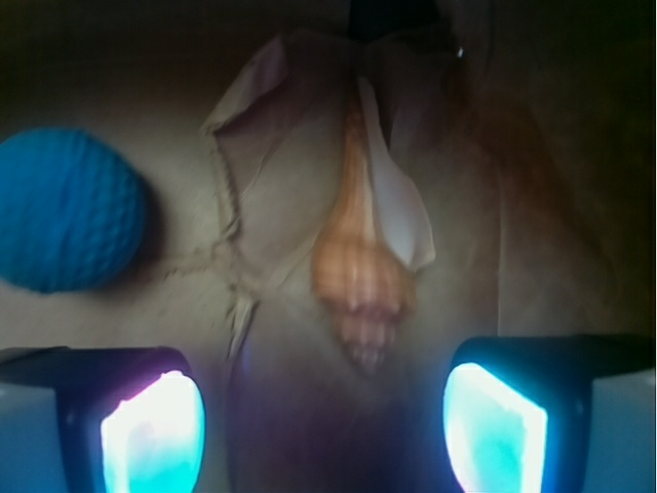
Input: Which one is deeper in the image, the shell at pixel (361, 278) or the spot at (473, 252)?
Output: spot at (473, 252)
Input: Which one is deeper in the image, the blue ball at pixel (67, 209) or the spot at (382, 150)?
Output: spot at (382, 150)
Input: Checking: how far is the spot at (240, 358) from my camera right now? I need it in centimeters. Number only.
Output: 10.5
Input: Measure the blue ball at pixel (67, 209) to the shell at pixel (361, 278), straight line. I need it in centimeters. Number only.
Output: 7.0
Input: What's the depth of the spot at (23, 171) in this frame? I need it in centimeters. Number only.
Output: 6.6
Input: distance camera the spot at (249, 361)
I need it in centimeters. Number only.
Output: 10.5
